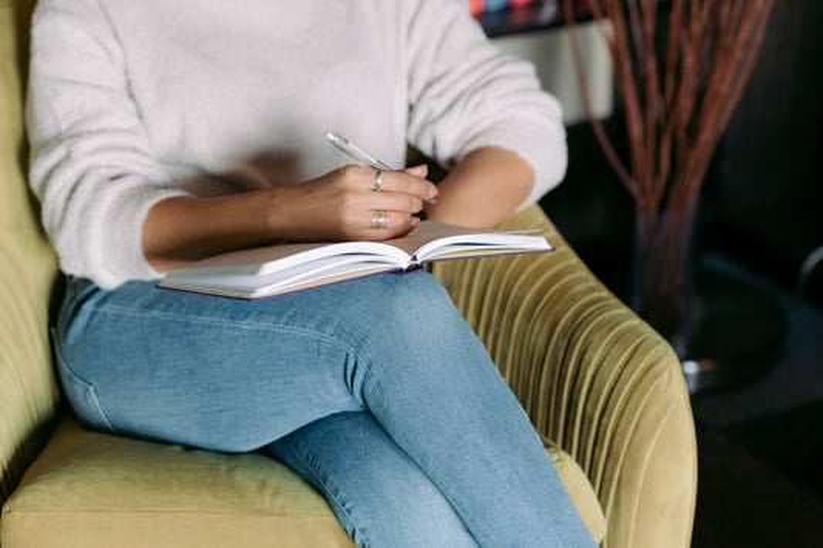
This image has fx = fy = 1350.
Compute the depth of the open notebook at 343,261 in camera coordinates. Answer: Close to 99.4 cm.
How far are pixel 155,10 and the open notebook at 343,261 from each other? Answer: Approximately 39.1 cm.
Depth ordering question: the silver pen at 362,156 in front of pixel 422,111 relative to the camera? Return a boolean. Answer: True
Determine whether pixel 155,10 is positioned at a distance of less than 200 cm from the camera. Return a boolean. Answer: True
